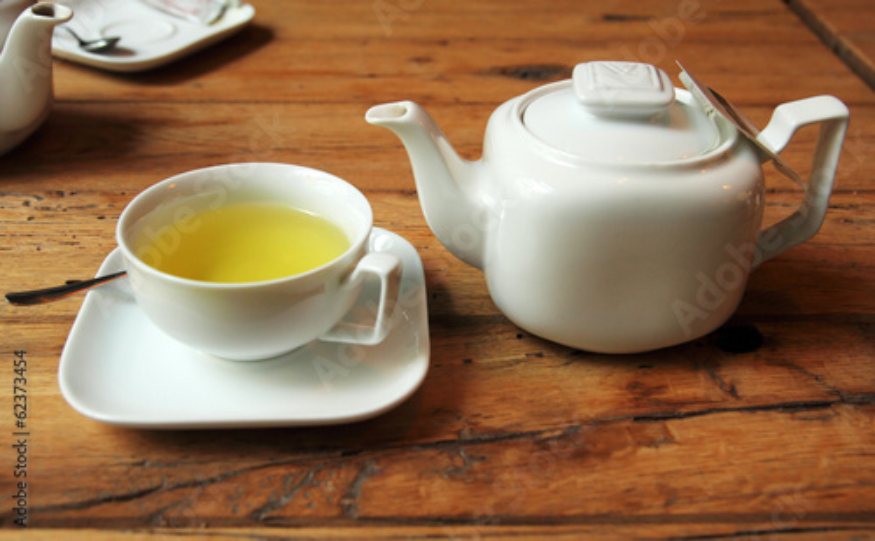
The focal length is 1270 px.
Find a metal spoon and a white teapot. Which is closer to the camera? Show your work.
Metal spoon: at (95, 44), depth: about 83.4 cm
White teapot: at (615, 202), depth: about 51.1 cm
Comparison: 51.1 < 83.4
Closer to the camera: white teapot
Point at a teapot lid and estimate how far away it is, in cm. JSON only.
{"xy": [620, 116], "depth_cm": 53.3}
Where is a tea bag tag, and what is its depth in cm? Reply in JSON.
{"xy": [735, 119], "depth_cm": 54.3}
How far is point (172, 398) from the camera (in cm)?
51.6
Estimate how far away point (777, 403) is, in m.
0.543
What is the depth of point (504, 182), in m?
0.539
